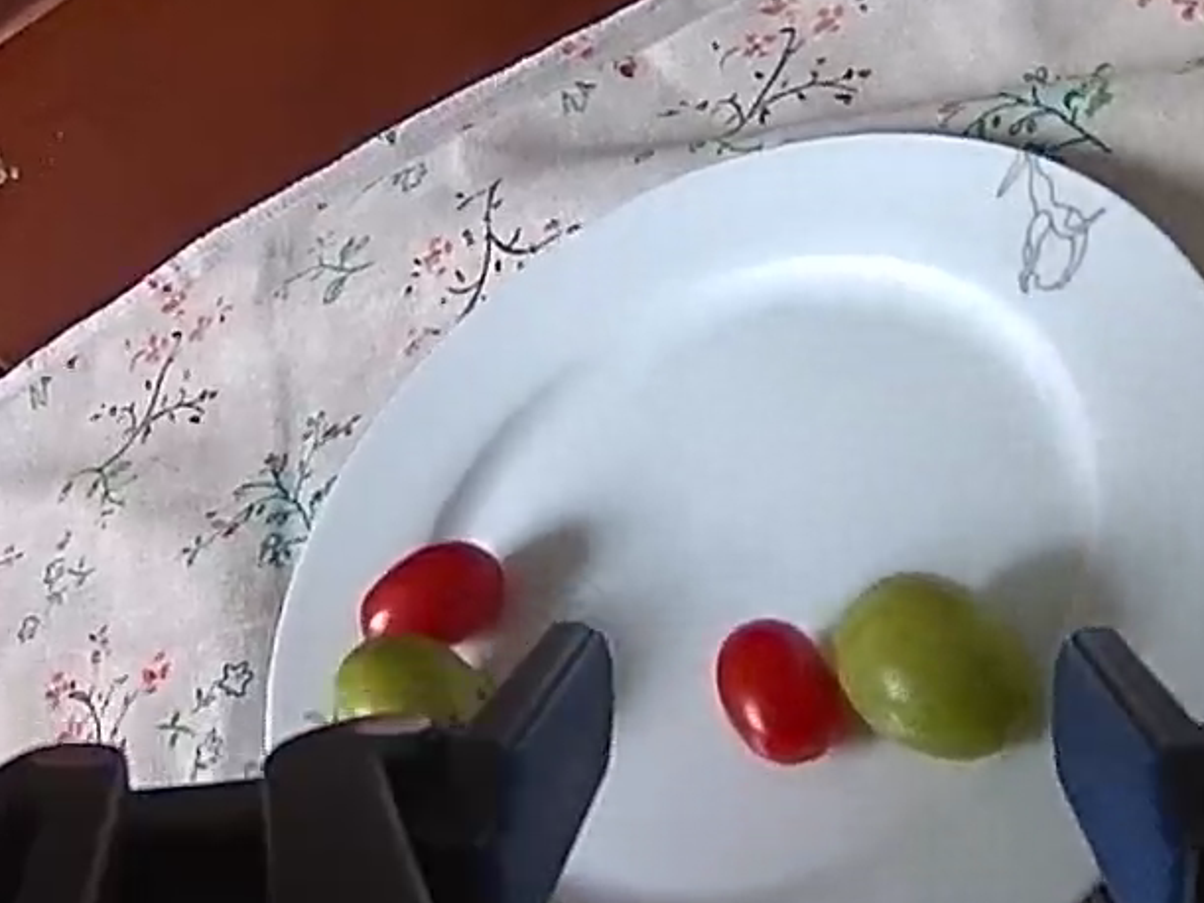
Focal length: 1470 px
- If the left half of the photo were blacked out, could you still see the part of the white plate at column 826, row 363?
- yes
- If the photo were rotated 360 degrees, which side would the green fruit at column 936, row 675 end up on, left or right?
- right
